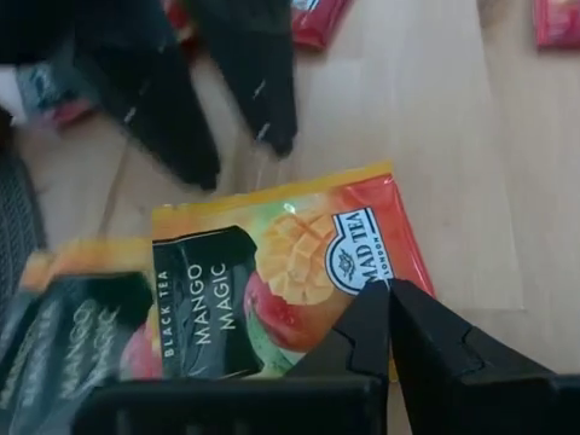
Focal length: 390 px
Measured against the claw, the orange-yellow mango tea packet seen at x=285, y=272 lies left.
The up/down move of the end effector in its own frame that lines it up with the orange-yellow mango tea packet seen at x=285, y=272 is 0.3 in up.
